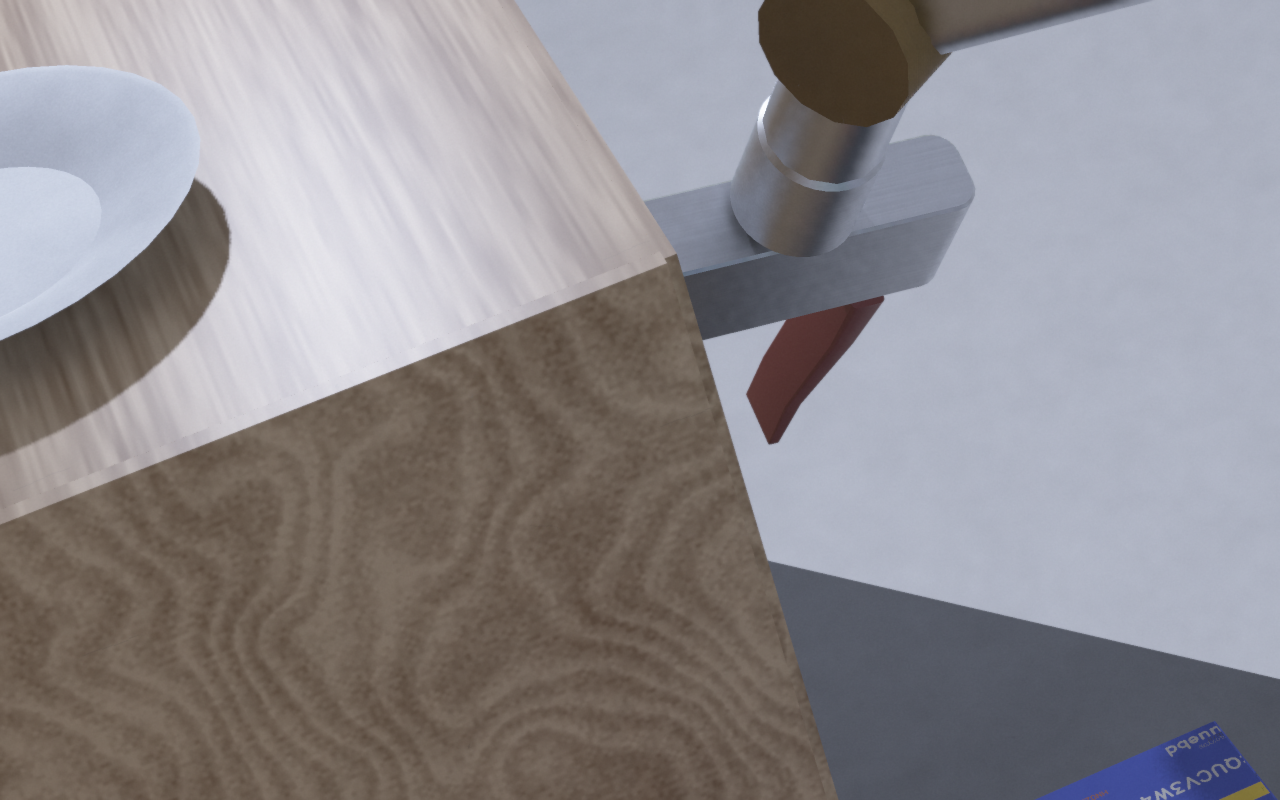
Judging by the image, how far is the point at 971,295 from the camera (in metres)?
2.966

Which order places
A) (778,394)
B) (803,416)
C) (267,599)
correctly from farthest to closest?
(803,416), (778,394), (267,599)

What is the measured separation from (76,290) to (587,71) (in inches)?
94.86

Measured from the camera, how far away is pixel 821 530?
2.780 metres

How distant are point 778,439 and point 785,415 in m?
0.019

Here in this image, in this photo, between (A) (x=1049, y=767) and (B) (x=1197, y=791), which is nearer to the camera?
(B) (x=1197, y=791)

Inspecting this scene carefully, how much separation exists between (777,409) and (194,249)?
40.7cm

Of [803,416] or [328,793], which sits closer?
[328,793]

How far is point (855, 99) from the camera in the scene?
1.157 metres

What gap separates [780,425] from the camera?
138.8cm

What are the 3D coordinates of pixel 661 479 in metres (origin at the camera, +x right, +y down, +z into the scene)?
(0.005, 0.020, 0.987)

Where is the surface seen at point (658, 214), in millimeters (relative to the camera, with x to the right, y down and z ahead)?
(6, -60, 1252)

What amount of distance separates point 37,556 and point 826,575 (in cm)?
63.5

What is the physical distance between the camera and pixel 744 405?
9.597 feet

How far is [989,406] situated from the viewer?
284.8cm

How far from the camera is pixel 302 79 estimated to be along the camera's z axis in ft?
3.522

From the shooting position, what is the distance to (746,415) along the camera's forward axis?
9.562 ft

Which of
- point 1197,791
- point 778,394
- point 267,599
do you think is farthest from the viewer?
point 778,394

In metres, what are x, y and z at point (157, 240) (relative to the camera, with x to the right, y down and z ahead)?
(-0.127, -0.042, 1.024)

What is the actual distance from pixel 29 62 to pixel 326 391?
0.223 m

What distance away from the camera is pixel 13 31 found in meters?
1.139

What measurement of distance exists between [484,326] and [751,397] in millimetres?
460
